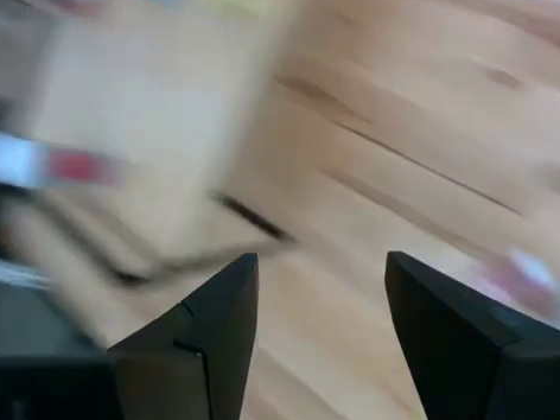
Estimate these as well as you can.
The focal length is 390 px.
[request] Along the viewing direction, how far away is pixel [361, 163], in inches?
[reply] ~12.8 inches.
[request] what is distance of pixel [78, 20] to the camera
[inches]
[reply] ~11.0 inches.
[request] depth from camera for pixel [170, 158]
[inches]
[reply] ~9.4 inches.
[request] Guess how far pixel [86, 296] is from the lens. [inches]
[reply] ~20.2 inches.
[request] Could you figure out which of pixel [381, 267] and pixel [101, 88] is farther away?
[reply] Pixel [381, 267].
